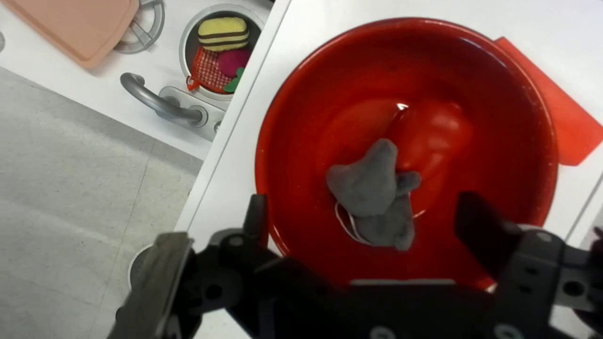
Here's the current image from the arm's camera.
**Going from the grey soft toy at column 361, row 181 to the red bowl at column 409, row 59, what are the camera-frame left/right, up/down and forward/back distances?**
right: 2.7 cm, up: 7.3 cm, back: 0.6 cm

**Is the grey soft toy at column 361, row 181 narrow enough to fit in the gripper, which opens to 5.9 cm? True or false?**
true

